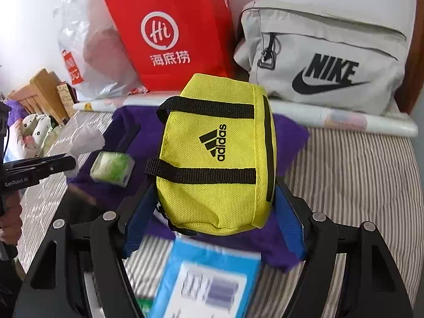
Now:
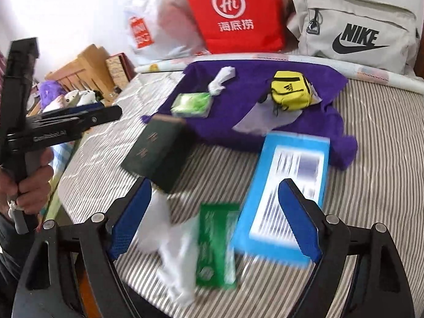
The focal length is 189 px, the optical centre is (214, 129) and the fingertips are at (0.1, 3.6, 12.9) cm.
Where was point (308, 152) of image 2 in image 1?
[224, 274]
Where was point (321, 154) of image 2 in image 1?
[242, 277]
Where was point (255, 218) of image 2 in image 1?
out of view
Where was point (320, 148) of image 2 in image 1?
[243, 269]
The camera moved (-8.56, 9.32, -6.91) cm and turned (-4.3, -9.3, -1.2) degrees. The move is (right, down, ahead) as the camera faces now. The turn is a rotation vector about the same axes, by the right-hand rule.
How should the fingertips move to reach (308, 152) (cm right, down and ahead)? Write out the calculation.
In image 1: (224, 274)
Lens distortion: too large to triangulate
Depth ≈ 20.9 cm
Right of the camera ≈ 11.5 cm
Down from the camera ≈ 2.7 cm
Offset = (right, down, depth) - fingertips = (11.5, 2.7, 20.9) - (0.1, 3.6, 12.9) = (11.4, -0.9, 8.0) cm
Would the fingertips close on that exact spot? no
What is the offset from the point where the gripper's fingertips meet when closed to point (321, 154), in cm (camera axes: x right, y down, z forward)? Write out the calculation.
In image 1: (242, 277)
Lens distortion: too large to triangulate
Depth ≈ 20.2 cm
Right of the camera ≈ 13.0 cm
Down from the camera ≈ 3.0 cm
Offset = (right, down, depth) - fingertips = (13.0, 3.0, 20.2) - (0.1, 3.6, 12.9) = (12.9, -0.6, 7.3) cm
Would the fingertips close on that exact spot? no
